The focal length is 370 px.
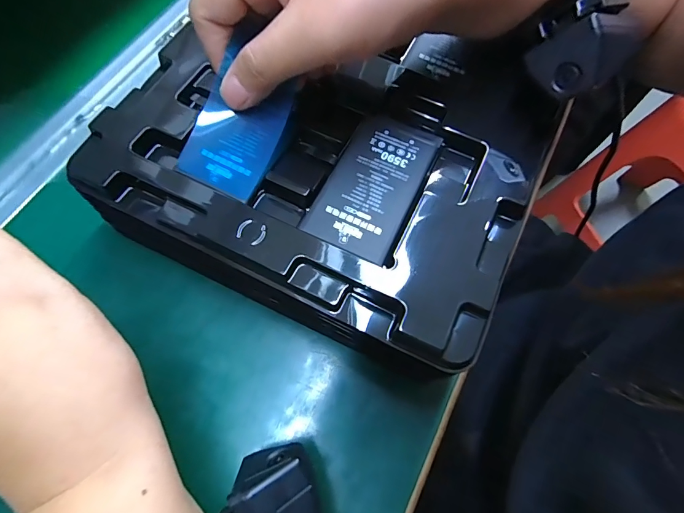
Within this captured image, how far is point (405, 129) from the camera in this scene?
20.8cm

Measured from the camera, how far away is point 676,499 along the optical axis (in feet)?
0.455

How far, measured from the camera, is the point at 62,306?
5.00 inches

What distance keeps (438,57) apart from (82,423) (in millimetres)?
255

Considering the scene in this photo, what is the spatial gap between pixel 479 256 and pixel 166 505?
15.7cm

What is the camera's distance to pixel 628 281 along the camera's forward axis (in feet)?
0.618

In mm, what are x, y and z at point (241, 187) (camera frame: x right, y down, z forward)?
(-51, -35, 187)

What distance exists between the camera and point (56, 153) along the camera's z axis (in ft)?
0.893

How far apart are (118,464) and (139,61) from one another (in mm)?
311

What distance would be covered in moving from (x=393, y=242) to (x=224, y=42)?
0.122 metres

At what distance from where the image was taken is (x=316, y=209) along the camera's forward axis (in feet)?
0.602

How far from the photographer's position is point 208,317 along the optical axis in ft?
0.727

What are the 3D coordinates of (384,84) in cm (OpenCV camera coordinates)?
(2.5, -10.0, 21.9)

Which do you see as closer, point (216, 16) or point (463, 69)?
point (216, 16)

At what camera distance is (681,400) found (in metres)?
0.166

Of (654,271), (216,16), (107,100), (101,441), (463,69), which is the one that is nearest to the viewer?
(101,441)

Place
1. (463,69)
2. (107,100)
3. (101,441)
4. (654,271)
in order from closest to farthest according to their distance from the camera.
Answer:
(101,441) < (654,271) < (463,69) < (107,100)

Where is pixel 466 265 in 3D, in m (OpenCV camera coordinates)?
(0.055, 0.004, 0.168)

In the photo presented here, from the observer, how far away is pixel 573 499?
0.521ft

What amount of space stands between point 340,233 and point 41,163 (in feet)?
0.800

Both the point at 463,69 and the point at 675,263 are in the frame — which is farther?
the point at 463,69

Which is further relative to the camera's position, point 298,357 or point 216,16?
point 298,357

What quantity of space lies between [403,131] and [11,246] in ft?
0.594
